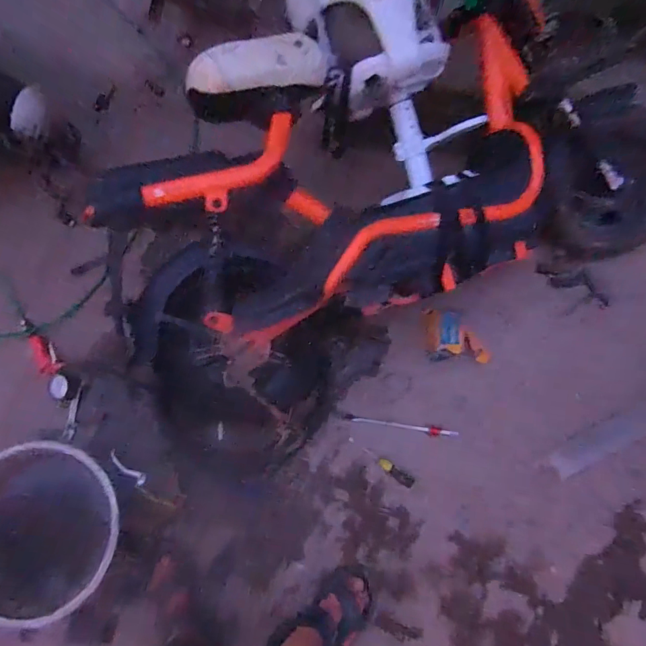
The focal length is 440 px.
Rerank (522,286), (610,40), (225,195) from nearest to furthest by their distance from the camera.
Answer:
(225,195), (610,40), (522,286)

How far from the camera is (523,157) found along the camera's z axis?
95.4cm

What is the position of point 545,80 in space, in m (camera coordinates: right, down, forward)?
(0.559, -0.609, 1.114)

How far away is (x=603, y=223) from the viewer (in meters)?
1.106

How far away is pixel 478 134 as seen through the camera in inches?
38.35

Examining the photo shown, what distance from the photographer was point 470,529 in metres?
1.055

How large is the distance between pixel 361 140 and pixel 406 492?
865mm

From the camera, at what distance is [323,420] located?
112.3 cm

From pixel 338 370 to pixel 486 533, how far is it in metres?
0.517

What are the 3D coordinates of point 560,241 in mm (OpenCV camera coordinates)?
(638, -218, 1192)

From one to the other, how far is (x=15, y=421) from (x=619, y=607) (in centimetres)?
158.3

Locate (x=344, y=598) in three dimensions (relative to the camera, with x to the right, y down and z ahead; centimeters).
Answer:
(5.2, 65.6, 105.6)

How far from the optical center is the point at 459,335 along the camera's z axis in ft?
3.700

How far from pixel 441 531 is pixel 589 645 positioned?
40.5cm

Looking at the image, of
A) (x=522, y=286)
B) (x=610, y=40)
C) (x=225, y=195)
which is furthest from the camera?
(x=522, y=286)

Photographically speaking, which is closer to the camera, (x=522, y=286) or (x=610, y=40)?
(x=610, y=40)

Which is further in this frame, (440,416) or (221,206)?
(440,416)

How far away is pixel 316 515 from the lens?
3.628 feet

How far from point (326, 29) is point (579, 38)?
0.616 meters

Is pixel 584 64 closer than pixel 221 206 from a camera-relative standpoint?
No

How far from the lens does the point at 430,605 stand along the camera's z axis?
41.04 inches

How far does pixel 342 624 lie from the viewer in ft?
3.388

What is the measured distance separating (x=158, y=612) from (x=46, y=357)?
70.2cm
